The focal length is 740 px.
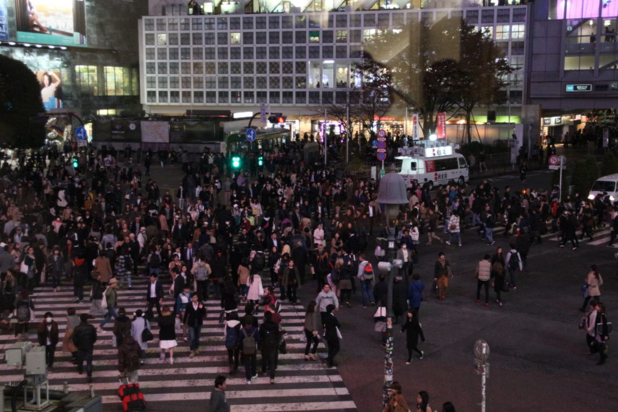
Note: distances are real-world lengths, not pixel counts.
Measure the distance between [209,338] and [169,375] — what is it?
2358 millimetres

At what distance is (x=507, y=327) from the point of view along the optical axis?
17.6 m

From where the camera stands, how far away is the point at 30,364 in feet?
30.3

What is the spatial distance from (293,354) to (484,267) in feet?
20.1

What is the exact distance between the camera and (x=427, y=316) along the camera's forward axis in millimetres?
18438

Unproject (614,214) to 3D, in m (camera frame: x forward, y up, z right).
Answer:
(28.30, -0.32, 11.67)

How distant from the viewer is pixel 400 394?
1110 centimetres

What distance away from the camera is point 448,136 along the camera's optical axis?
6525 cm

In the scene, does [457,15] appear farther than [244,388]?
Yes

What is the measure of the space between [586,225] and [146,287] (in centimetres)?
1631

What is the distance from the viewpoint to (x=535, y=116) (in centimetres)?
6594

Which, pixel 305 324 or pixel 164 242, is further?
pixel 164 242

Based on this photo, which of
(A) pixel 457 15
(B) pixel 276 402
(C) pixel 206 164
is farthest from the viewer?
(A) pixel 457 15

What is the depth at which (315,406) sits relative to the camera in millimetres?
13273

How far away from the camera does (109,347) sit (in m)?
16.5

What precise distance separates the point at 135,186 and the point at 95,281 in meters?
14.4

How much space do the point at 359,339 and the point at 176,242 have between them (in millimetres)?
9222

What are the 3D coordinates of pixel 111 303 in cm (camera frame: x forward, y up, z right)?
(1667, -220, -445)

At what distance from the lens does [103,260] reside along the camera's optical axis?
19578 mm

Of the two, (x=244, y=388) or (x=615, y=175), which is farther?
(x=615, y=175)

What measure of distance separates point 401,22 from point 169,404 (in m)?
65.8

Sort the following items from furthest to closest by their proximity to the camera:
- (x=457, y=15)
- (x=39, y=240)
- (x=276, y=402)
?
(x=457, y=15), (x=39, y=240), (x=276, y=402)

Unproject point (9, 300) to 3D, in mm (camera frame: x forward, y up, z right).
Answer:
(17875, -2290, -7226)
